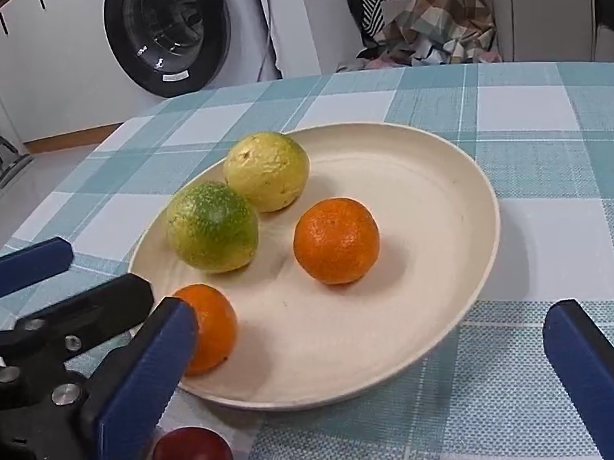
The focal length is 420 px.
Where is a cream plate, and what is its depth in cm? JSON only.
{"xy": [314, 344], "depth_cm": 17.5}
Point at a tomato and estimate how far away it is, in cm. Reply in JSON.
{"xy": [192, 458], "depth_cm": 11.6}
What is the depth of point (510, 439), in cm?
12.8
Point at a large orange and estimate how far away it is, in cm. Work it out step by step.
Pixel: (337, 242)
Edges: (293, 241), (379, 241)
Apparent size = 379 - 293 = 86 px
True size ≈ 3.9 cm
Distance from the camera = focal length · true size / apparent size = 420 · 3.9 / 86 = 19.0 cm
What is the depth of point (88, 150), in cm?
155.8
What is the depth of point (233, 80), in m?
1.185
